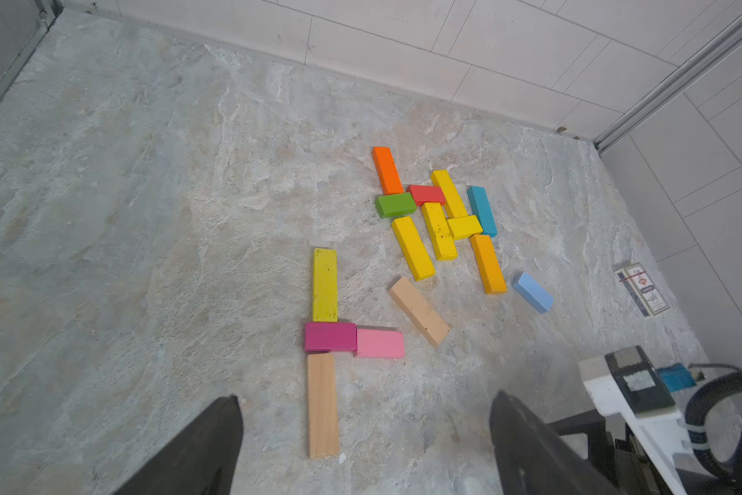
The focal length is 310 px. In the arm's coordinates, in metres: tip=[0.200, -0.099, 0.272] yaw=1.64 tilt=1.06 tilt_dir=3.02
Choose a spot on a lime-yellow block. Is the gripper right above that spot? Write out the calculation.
Lime-yellow block: pixel (326, 256)
Spot straight below the gripper: (281, 427)
Gap right in the picture ≈ 0.028 m
Gap up in the picture ≈ 0.169 m
Picture right, in the arm's axes = (cos(yaw), sin(yaw)) = (cos(1.64), sin(1.64)) = (-0.069, 0.998)
Picture up, in the arm's axes = (-sin(yaw), cos(yaw)) = (-0.998, -0.069)
Move = gap right × picture right + gap up × picture up = 0.028 × (-0.069, 0.998) + 0.169 × (-0.998, -0.069) = (-0.171, 0.016) m
New position = tip + move = (0.200, -0.099) + (-0.171, 0.016) = (0.029, -0.083) m
Distance to move = √((-0.171)² + 0.016²) = 0.172 m
Lined up (within 0.02 m)? 0.172 ≥ 0.02, so no
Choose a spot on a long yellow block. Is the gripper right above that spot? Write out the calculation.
Long yellow block: pixel (404, 227)
Spot straight below the gripper: (281, 427)
Gap right in the picture ≈ 0.136 m
Gap up in the picture ≈ 0.229 m
Picture right, in the arm's axes = (cos(yaw), sin(yaw)) = (cos(1.64), sin(1.64)) = (-0.069, 0.998)
Picture up, in the arm's axes = (-sin(yaw), cos(yaw)) = (-0.998, -0.069)
Move = gap right × picture right + gap up × picture up = 0.136 × (-0.069, 0.998) + 0.229 × (-0.998, -0.069) = (-0.238, 0.120) m
New position = tip + move = (0.200, -0.099) + (-0.238, 0.120) = (-0.038, 0.021) m
Distance to move = √((-0.238)² + 0.120²) = 0.267 m
Lined up (within 0.02 m)? 0.267 ≥ 0.02, so no
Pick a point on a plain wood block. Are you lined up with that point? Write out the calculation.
Plain wood block: pixel (320, 362)
Spot straight below the gripper: (281, 427)
Gap right in the picture ≈ 0.030 m
Gap up in the picture ≈ 0.055 m
Picture right, in the arm's axes = (cos(yaw), sin(yaw)) = (cos(1.64), sin(1.64)) = (-0.069, 0.998)
Picture up, in the arm's axes = (-sin(yaw), cos(yaw)) = (-0.998, -0.069)
Move = gap right × picture right + gap up × picture up = 0.030 × (-0.069, 0.998) + 0.055 × (-0.998, -0.069) = (-0.057, 0.026) m
New position = tip + move = (0.200, -0.099) + (-0.057, 0.026) = (0.143, -0.073) m
Distance to move = √((-0.057)² + 0.026²) = 0.063 m
Lined up (within 0.02 m)? 0.063 ≥ 0.02, so no
